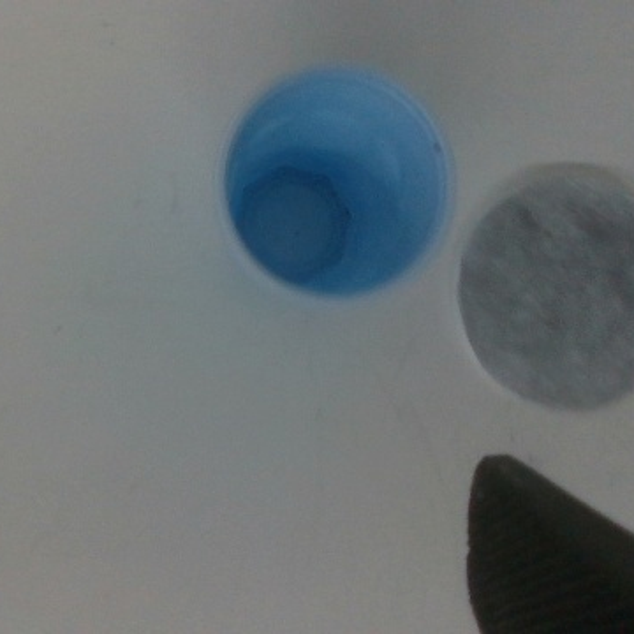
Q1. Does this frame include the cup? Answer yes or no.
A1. Yes.

